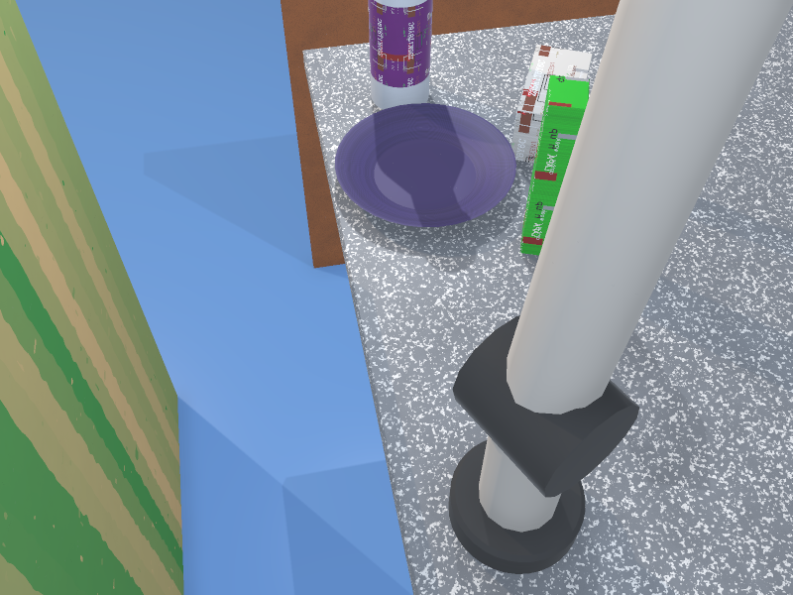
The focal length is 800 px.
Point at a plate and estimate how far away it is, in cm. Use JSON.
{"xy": [425, 165], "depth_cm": 96.1}
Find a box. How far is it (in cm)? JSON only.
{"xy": [552, 155], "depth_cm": 76.4}
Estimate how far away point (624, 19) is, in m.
0.33
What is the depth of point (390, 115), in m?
0.99
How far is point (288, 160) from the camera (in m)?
2.19
